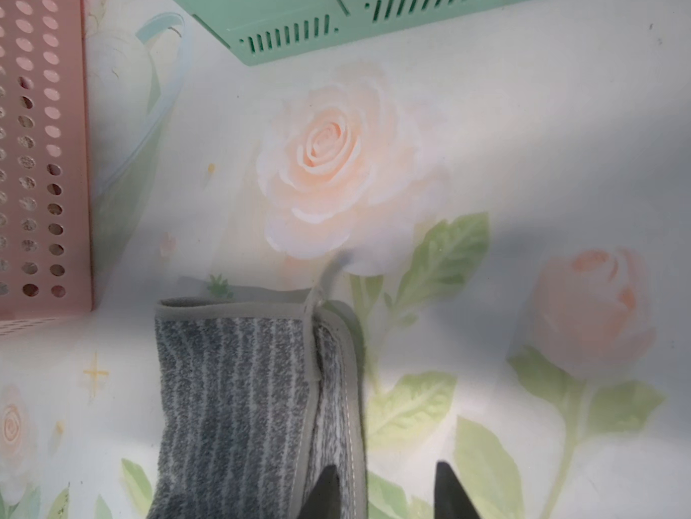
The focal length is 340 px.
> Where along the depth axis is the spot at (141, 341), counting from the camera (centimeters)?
Close to 25.7 centimeters.
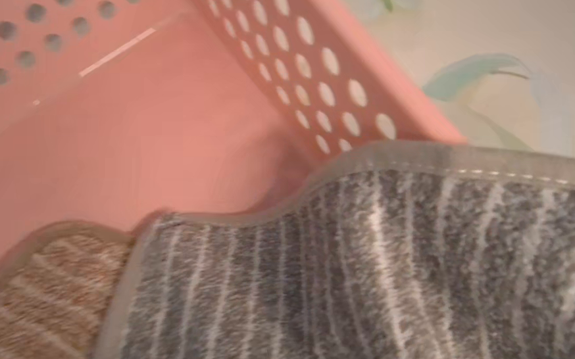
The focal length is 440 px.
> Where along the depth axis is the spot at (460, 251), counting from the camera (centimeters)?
Close to 12.4 centimeters.
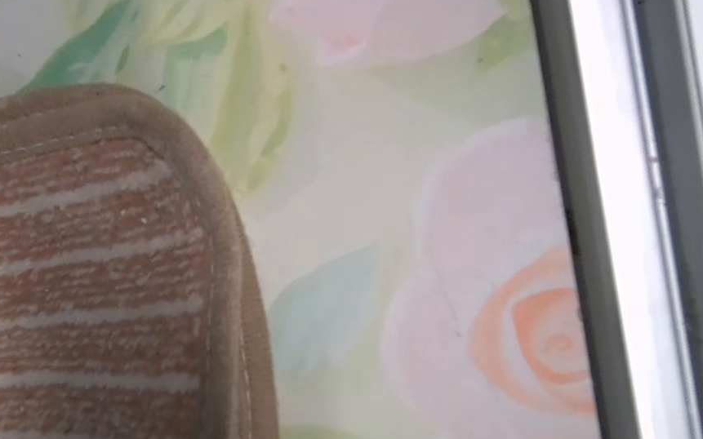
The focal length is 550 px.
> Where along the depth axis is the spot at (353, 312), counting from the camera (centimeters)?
Close to 12.3 centimeters.
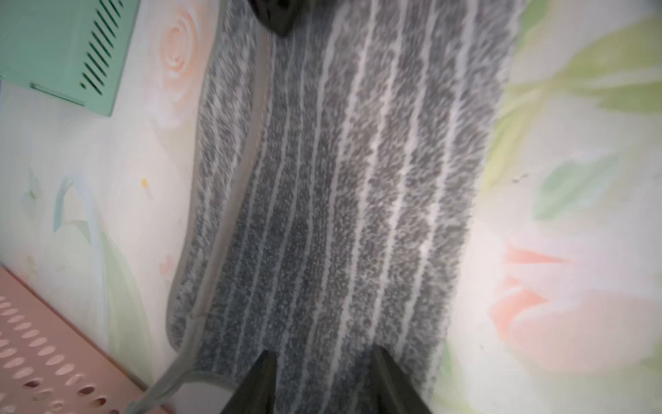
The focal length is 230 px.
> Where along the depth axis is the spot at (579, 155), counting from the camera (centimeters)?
Close to 7.7 centimeters.
